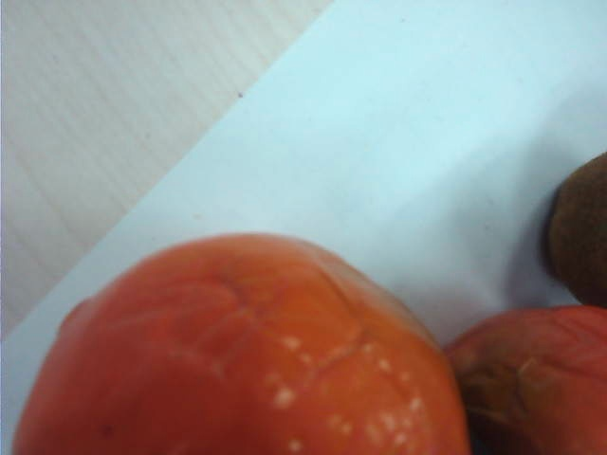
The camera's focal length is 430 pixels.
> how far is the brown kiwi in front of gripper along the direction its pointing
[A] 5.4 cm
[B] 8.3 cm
A
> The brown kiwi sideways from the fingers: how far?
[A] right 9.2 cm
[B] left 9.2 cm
A
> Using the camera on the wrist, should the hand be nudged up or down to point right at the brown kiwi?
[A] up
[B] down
A
